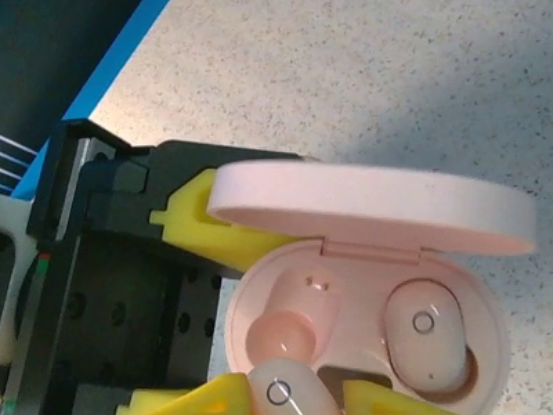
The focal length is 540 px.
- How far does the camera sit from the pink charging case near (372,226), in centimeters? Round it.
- I'd say 9cm.
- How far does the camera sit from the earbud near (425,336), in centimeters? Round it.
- I'd say 10cm.
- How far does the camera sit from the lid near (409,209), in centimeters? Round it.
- I'd say 8cm.
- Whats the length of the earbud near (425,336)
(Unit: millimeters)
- 21mm.
